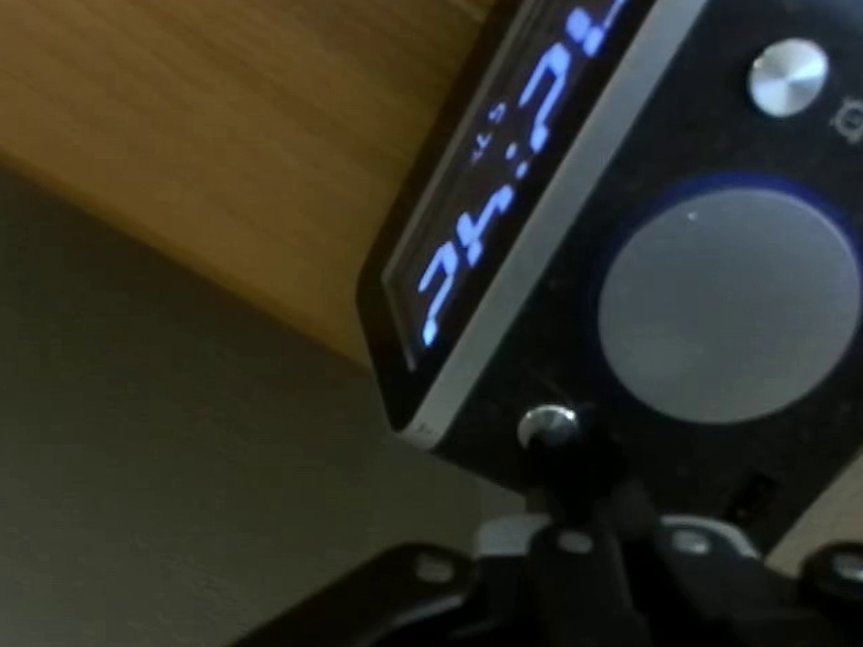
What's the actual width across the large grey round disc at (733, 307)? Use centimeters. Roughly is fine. 4
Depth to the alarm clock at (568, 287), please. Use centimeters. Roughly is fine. 16
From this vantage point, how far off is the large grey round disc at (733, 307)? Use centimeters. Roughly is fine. 15
